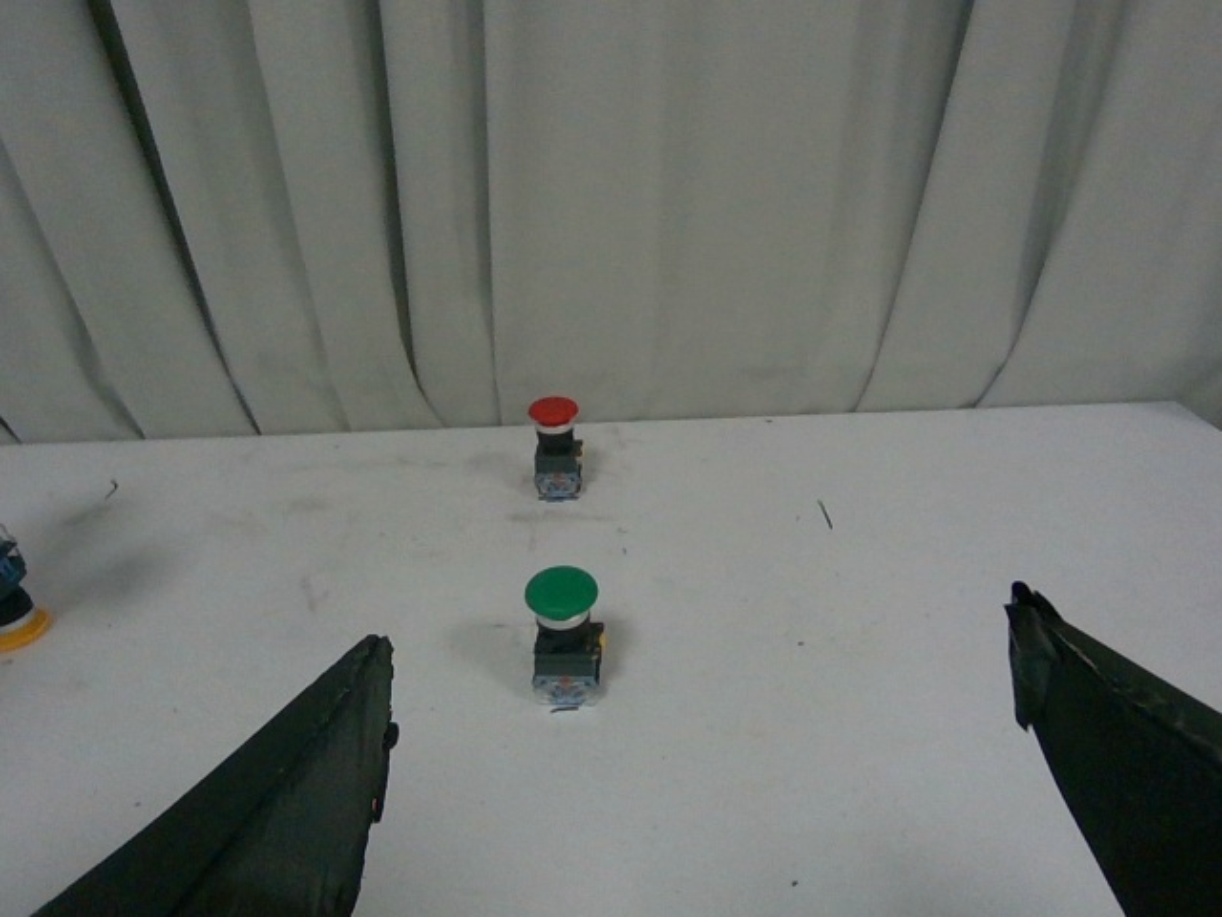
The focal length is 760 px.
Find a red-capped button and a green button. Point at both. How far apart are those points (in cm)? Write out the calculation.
Red-capped button: pixel (548, 411), depth ≈ 57.7 cm
Green button: pixel (562, 593), depth ≈ 39.1 cm
Offset across the image ≈ 10.9 cm
Depth offset = 57.7 - 39.1 = 18.6 cm
Straight-line distance = sqrt(offset across the image^2 + depth offset^2) = sqrt(10.9^2 + 18.6^2) = 21.6 cm
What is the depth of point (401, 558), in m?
0.546
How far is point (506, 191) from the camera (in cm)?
57.0
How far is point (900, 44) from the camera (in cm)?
52.8
